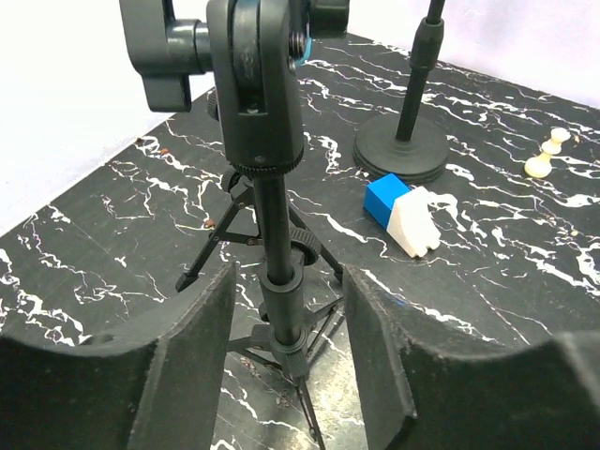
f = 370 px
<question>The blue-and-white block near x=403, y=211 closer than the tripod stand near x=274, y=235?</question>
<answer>no</answer>
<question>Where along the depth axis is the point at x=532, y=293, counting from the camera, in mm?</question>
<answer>The depth is 320 mm.</answer>
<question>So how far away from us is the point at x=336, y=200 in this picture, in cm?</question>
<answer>39.3 cm from the camera.</answer>
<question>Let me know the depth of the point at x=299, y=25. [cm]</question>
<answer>Estimated at 8.3 cm.</answer>
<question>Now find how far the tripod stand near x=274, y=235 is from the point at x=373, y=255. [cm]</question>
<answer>Roughly 24.3 cm.</answer>
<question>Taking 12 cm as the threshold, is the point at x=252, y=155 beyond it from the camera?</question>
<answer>no</answer>
